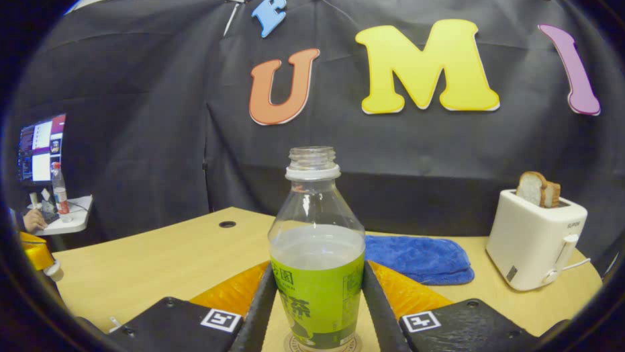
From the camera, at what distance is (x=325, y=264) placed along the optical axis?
4.12 inches

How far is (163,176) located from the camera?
0.841m

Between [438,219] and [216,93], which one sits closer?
[438,219]

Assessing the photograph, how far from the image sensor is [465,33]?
0.336m

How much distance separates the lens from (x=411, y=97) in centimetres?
46.7

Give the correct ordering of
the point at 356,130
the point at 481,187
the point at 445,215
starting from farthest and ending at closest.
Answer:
the point at 356,130, the point at 445,215, the point at 481,187

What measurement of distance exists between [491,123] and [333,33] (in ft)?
1.986

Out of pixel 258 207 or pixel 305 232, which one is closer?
pixel 305 232

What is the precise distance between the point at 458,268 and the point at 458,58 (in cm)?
54.6

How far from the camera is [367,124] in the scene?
1.779ft

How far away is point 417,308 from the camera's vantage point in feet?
0.235

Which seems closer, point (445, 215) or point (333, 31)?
point (445, 215)

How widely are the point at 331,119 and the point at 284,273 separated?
1.832ft

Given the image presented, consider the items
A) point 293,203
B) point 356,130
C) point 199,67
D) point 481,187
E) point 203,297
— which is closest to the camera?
point 203,297

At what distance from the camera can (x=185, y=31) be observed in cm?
82.4

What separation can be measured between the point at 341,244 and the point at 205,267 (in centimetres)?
40.2

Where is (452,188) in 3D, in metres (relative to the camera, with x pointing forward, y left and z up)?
(0.424, -0.324, -0.036)

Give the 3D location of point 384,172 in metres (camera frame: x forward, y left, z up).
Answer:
(0.519, -0.180, 0.008)

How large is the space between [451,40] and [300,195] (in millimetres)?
609

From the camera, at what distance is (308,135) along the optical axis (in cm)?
65.5

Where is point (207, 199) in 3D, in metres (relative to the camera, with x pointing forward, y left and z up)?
(1.041, 0.556, -0.146)

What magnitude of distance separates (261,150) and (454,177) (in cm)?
63.5

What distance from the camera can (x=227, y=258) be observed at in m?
0.426
